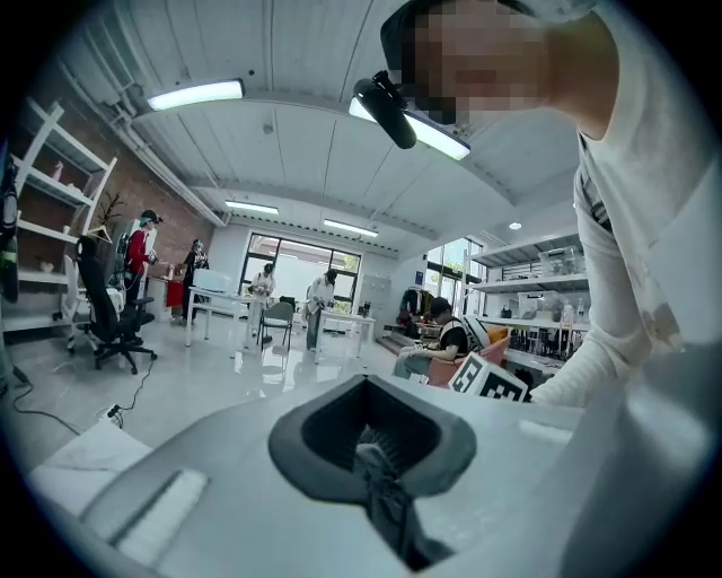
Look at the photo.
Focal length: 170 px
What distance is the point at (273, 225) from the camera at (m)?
About 4.54 metres from the camera.
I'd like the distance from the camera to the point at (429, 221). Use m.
Approximately 3.46 metres.
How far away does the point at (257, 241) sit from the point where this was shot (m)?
I'd estimate 4.52 metres.
